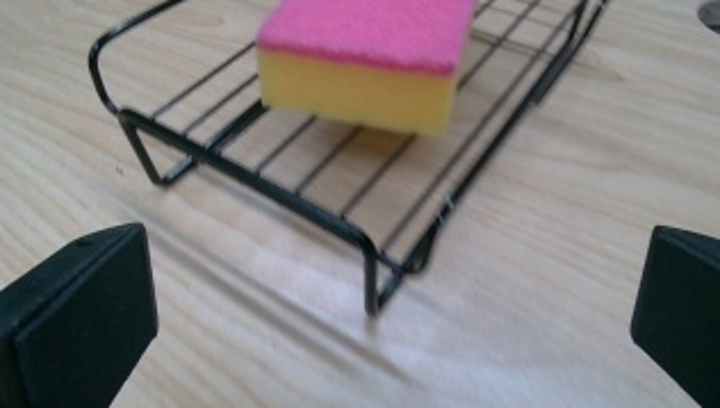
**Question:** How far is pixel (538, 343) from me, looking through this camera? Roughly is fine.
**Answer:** 0.16 meters or so.

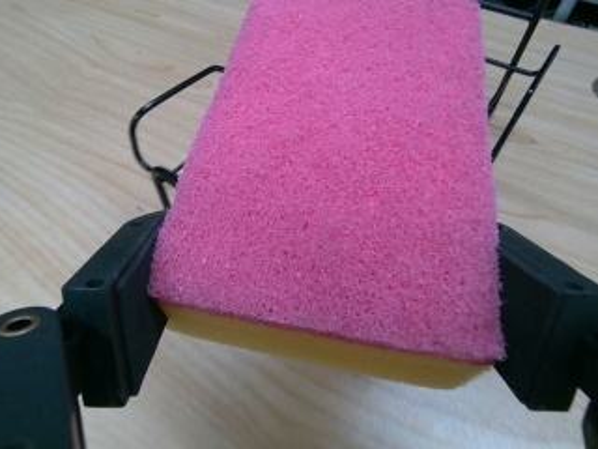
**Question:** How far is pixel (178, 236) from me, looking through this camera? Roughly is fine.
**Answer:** 0.08 meters or so.

